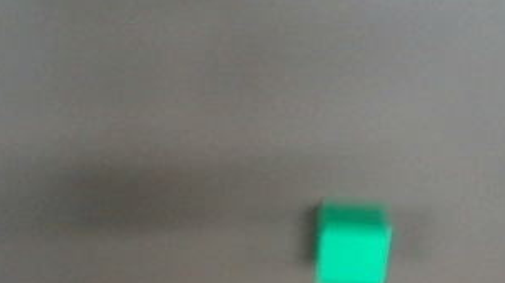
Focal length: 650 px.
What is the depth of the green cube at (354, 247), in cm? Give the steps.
Actual size ~ 3.7 cm
Edges: (317, 246), (388, 249)
Apparent size = sqrt((388 - 317)**2 + (249 - 246)**2) = 71 px
Distance = focal length * actual size / apparent size = 650 * 3.7 / 71 = 33.9 cm
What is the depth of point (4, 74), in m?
0.346
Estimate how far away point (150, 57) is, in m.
0.334
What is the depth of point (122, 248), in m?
0.390
